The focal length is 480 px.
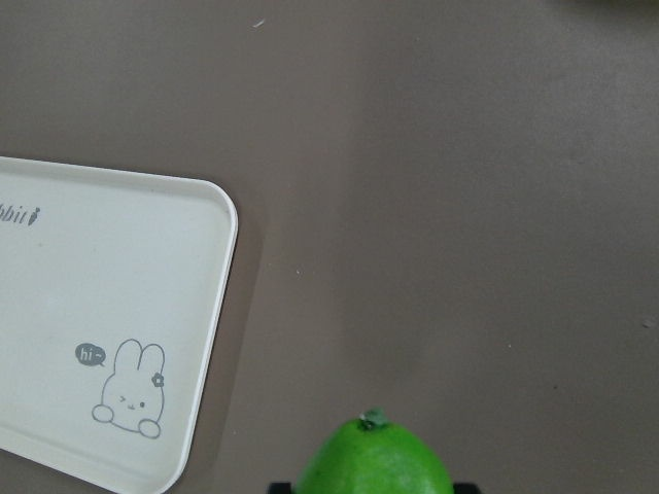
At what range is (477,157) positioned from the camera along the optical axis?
30.2cm

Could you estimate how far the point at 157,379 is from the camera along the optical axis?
33.7cm

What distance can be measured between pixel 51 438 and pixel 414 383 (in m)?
0.273

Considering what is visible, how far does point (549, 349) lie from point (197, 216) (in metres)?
0.250

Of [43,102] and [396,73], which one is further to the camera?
[43,102]

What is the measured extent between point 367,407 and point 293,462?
6.0 centimetres

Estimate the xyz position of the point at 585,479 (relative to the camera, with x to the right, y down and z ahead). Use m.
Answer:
(0.137, 0.126, 0.256)

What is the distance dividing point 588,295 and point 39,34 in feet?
1.633

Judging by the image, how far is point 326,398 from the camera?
0.993 ft

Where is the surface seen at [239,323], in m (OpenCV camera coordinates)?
(-0.063, 0.054, 0.328)

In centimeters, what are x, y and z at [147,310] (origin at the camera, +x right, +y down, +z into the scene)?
(-13.4, 4.8, 34.9)

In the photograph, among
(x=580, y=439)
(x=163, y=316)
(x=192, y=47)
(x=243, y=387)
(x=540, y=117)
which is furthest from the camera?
(x=192, y=47)

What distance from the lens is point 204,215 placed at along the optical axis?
350 millimetres

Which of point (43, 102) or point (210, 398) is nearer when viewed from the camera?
point (210, 398)

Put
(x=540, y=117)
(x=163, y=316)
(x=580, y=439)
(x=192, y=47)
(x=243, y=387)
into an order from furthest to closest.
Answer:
(x=192, y=47) → (x=163, y=316) → (x=243, y=387) → (x=540, y=117) → (x=580, y=439)

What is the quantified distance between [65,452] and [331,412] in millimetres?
205

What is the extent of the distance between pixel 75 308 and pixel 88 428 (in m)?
0.090

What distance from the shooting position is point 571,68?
0.294m

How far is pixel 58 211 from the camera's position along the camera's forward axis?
1.281ft

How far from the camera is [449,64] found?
31.7 centimetres

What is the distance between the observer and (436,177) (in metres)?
0.307

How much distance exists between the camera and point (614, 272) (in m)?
0.269

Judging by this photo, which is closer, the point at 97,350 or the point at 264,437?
the point at 264,437
